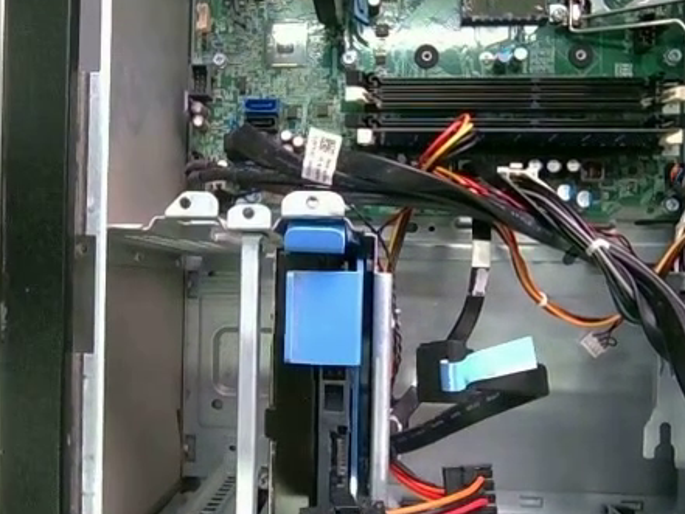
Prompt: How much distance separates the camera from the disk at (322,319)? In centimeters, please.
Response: 17.0 cm.

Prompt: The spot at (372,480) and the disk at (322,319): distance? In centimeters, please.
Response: 5.0 cm.

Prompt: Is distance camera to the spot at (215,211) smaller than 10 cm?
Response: No.

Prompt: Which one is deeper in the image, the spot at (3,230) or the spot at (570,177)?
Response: The spot at (570,177).

